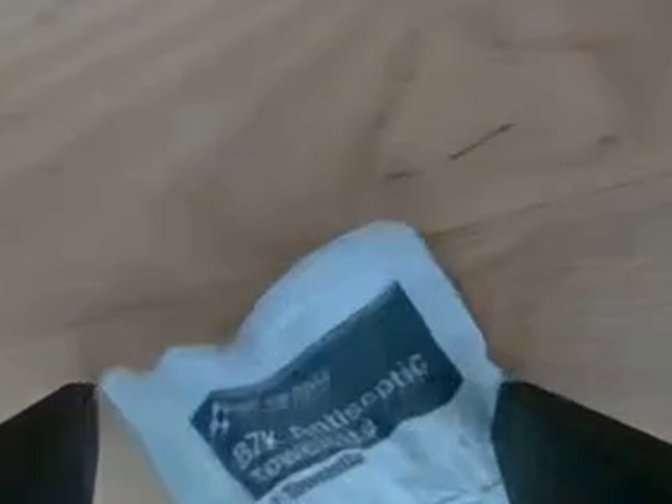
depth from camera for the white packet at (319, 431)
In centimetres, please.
That's 10.3 cm.
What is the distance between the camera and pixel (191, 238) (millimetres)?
About 94 mm.
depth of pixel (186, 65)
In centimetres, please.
Its depth is about 8.6 cm.
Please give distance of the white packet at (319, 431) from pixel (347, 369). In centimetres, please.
Roughly 1.0 cm.
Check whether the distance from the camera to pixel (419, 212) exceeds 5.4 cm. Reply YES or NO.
YES
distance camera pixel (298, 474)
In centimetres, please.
Roughly 10.6 cm from the viewpoint.
